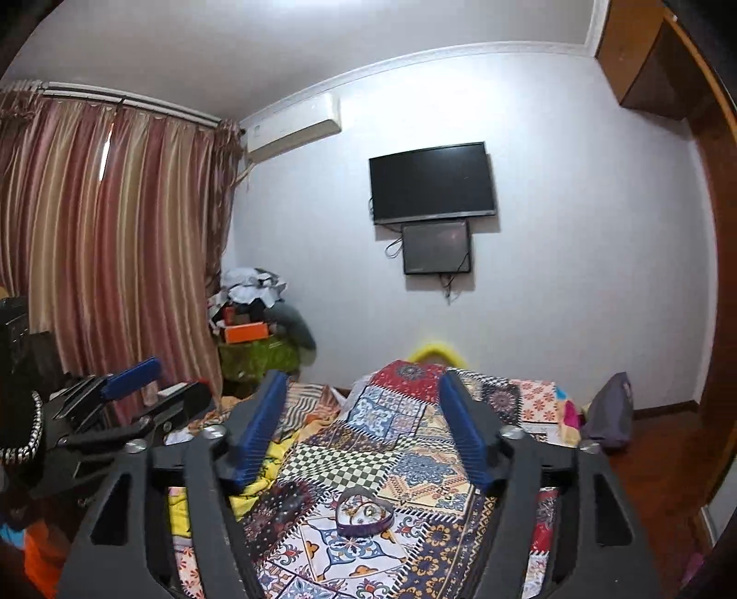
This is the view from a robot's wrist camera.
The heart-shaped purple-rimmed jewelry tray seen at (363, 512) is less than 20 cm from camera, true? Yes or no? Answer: no
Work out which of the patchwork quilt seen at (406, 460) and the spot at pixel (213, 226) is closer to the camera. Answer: the patchwork quilt seen at (406, 460)
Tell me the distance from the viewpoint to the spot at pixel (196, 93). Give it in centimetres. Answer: 145.1 cm
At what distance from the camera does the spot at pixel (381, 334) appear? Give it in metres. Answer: 1.785 m
